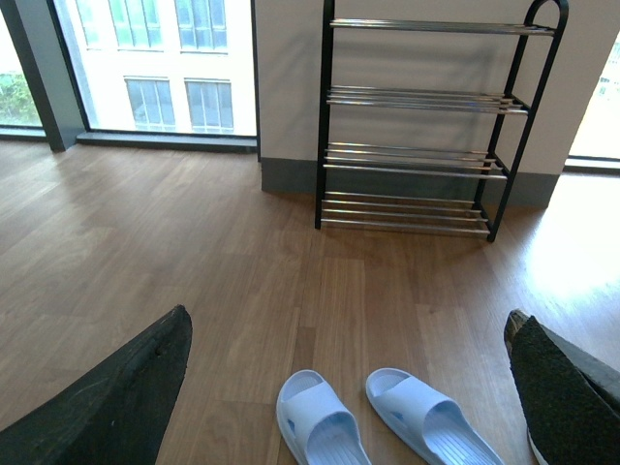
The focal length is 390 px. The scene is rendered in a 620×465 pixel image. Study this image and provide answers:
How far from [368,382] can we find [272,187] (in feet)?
2.612

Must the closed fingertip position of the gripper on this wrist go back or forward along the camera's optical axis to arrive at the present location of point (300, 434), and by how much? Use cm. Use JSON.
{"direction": "forward", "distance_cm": 45.7}

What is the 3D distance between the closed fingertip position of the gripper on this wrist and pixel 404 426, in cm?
56.0

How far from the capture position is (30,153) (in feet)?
5.157

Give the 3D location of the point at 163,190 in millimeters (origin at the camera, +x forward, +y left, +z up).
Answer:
(1297, 492, 160)

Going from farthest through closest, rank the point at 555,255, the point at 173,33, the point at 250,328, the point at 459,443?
the point at 173,33, the point at 555,255, the point at 250,328, the point at 459,443

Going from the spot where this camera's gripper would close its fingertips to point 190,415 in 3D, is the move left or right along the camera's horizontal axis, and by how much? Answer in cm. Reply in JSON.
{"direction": "left", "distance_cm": 20.1}

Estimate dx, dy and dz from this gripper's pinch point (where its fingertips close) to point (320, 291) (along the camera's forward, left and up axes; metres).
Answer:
(0.766, -0.014, -0.097)

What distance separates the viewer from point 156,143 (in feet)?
5.449

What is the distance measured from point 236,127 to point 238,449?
1514 mm

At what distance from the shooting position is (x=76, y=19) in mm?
1598

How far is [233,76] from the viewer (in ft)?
5.537

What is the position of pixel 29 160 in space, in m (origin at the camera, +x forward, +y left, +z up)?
(1.513, 1.107, 0.307)

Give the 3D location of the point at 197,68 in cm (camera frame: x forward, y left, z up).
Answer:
(168.2, 49.3, 74.3)

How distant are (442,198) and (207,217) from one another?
0.748 meters

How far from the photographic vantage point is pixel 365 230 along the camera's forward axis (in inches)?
42.91

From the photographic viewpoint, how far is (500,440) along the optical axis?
23.48 inches

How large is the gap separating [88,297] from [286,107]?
0.741 meters

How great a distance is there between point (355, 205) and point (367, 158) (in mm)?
154

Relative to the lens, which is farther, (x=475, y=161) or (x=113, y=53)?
(x=113, y=53)

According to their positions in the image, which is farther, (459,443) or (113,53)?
(113,53)

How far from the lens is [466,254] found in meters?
0.993

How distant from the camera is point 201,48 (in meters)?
1.637

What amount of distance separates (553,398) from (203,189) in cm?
130.8

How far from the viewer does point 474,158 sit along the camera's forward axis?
1181 mm

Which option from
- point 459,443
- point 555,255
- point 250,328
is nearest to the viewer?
point 459,443

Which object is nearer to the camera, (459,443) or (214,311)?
(459,443)
